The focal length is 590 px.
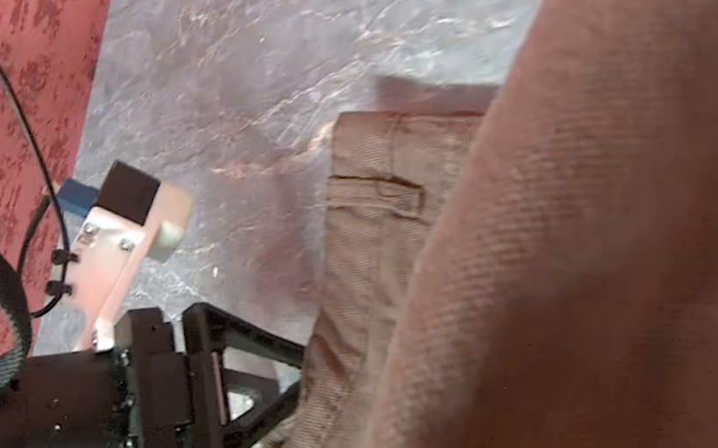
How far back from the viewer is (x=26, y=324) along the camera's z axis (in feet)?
0.694

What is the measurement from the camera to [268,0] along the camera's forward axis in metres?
0.393

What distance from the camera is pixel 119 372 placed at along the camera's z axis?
10.26 inches

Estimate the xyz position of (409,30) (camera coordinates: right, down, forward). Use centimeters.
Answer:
(2.8, -10.0, 31.4)

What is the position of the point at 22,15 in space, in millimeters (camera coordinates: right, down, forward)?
(-323, -189, 554)

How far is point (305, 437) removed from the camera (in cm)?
28.9

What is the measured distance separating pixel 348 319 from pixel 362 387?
31 millimetres

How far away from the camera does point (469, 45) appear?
28.8cm

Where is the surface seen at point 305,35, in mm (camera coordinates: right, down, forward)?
(-34, -114, 367)

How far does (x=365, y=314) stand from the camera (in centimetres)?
29.0

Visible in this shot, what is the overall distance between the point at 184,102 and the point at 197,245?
0.107 metres

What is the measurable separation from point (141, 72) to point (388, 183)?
302mm

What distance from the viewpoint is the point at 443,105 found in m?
0.295

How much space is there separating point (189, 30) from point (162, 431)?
0.308 metres

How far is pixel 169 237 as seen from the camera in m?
0.309

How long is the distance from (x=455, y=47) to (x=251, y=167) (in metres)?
0.160

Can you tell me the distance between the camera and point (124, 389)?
258 mm
